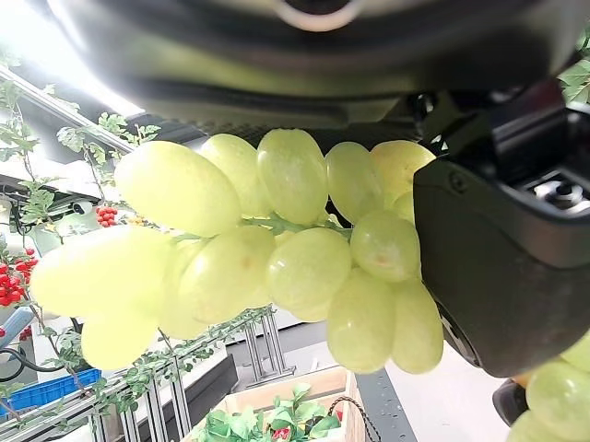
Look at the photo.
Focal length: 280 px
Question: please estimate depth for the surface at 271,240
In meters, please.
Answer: 0.088 m

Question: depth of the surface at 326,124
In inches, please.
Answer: 2.4 in

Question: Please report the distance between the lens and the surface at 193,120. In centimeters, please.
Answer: 6.0 cm

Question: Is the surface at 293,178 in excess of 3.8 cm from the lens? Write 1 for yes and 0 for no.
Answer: 1

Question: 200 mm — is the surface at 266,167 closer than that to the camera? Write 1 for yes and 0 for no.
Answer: 1

